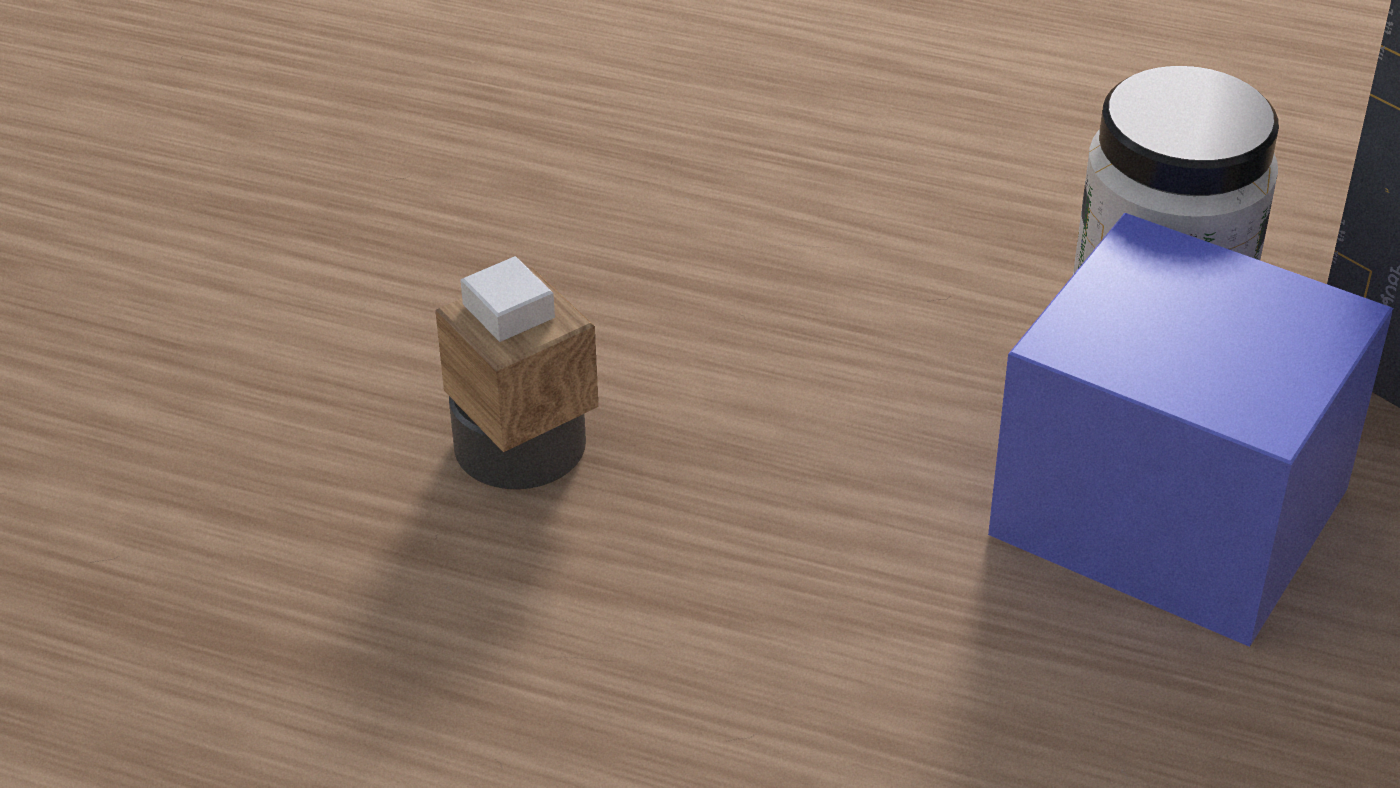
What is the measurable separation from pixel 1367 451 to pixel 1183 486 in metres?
0.126

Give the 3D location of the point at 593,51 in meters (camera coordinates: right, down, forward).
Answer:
(-0.046, -0.149, 1.002)

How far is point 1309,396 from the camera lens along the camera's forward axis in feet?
2.331

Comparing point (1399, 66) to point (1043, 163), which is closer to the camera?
point (1399, 66)

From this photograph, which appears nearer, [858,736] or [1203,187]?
[858,736]

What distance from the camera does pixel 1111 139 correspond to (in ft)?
2.568

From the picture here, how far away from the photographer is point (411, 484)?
0.803m

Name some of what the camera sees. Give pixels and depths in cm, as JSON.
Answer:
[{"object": "box", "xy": [1184, 423], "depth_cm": 70.3}]

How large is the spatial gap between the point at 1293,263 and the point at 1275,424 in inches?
8.09

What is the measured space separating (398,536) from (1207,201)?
29.6 centimetres

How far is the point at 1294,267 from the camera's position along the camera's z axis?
34.98 inches

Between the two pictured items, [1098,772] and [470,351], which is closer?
[1098,772]

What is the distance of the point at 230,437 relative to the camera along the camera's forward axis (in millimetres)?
821

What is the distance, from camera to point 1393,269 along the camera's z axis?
31.47 inches

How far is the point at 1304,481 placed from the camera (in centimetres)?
71.9

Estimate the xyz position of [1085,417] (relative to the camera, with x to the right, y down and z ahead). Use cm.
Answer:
(12.1, 0.7, 72.5)

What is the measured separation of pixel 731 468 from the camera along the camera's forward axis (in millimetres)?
808

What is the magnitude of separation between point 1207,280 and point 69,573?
38.9 centimetres
